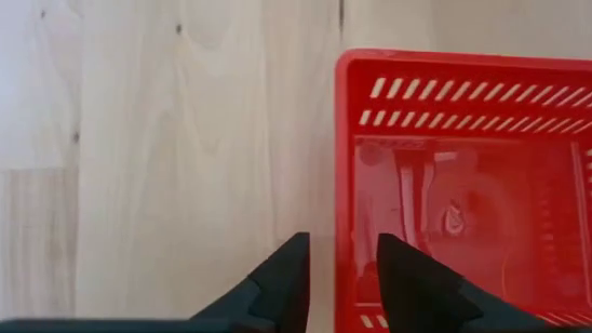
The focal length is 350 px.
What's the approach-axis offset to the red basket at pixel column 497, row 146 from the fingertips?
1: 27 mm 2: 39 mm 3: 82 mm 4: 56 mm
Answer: 3: 82 mm
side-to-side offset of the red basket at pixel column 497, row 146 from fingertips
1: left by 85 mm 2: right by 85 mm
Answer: 2: right by 85 mm
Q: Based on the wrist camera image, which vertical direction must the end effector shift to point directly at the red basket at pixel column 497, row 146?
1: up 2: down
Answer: 1: up
